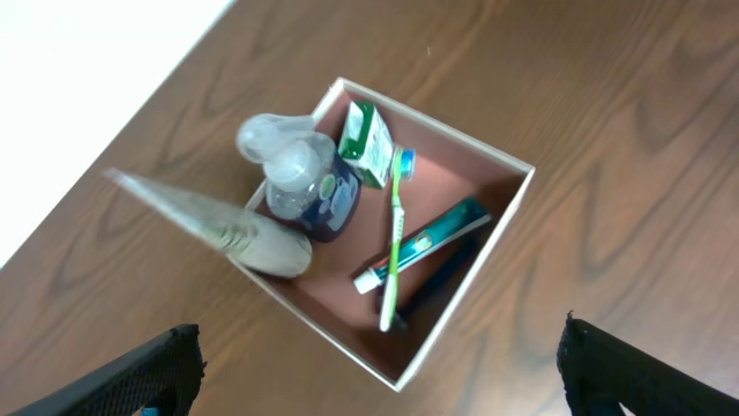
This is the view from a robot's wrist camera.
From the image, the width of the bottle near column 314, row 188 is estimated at 2.7 inches.
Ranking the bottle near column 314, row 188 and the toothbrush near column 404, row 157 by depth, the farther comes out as the toothbrush.
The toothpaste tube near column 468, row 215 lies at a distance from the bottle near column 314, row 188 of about 6.1 inches.
